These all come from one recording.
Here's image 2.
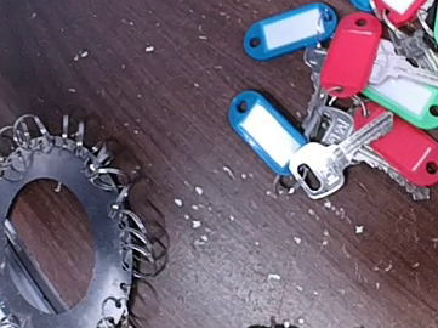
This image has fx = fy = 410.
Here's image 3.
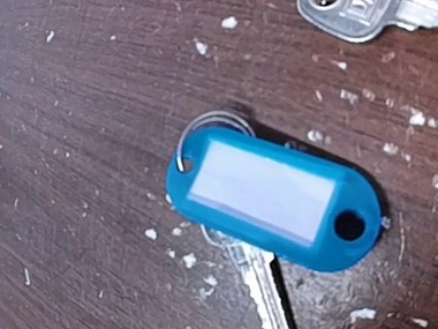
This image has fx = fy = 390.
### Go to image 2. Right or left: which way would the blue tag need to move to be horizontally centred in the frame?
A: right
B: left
B

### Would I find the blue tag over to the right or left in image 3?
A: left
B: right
B

